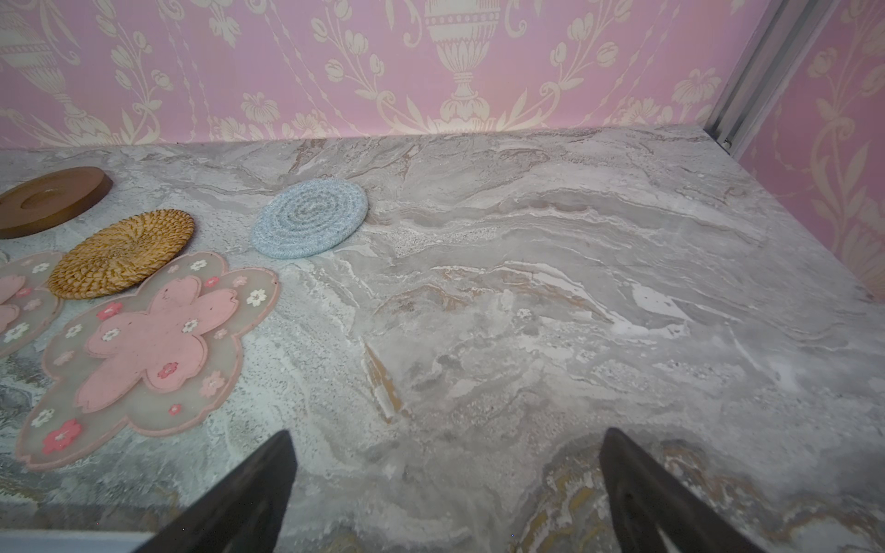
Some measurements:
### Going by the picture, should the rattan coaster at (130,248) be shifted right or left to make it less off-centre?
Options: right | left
right

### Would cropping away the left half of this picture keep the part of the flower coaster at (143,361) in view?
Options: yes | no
no

